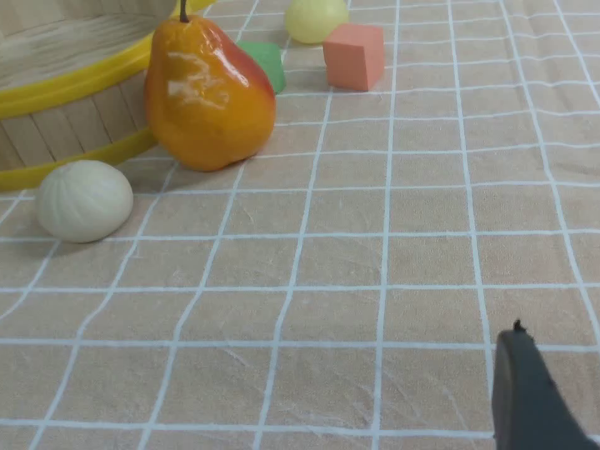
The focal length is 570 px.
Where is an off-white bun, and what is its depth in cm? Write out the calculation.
Position in the image: (84, 199)
Edge pixels: (84, 160), (84, 242)
Size in the image = 242 - 160 = 82 px
Real size ~ 4.9 cm
Depth = focal length * real size / size in the image = 570 * 4.9 / 82 = 34.1 cm
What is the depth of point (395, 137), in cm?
39.2
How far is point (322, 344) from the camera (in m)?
0.272
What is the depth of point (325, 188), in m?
0.360
